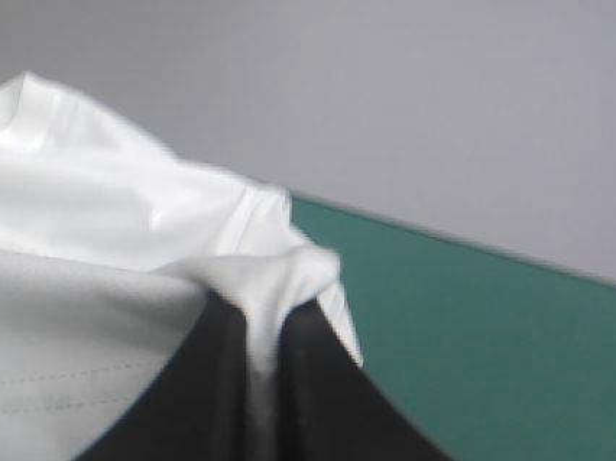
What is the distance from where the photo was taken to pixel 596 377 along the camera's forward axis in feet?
1.319

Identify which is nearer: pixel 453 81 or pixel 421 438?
pixel 421 438

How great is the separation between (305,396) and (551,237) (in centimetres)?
39.1

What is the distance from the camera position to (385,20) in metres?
0.539

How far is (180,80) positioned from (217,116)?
41 millimetres

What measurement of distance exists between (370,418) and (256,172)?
14.36 inches

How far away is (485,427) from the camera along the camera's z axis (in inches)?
14.89

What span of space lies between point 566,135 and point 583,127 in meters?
0.017

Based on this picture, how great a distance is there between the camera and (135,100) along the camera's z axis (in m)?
0.453

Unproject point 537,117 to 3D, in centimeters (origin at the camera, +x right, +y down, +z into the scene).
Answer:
(16.0, -8.0, 51.1)

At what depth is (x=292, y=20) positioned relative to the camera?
20.62 inches

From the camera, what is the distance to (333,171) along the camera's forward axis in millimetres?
450

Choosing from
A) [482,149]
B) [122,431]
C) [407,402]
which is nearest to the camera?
[122,431]

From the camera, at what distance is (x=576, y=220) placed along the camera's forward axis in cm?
46.6

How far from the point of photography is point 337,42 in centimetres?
51.8

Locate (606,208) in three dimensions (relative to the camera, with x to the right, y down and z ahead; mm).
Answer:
(190, -15, 479)

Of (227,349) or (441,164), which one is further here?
(441,164)

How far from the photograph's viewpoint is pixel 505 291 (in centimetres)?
41.9

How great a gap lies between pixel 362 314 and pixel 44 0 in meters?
0.318

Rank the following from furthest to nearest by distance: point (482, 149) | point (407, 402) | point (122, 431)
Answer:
point (482, 149) > point (407, 402) > point (122, 431)

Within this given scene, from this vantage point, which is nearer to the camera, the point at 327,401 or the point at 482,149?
the point at 327,401

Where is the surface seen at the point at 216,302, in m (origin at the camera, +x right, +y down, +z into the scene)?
(-0.014, 0.011, 0.112)

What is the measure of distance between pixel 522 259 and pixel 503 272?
0.016m
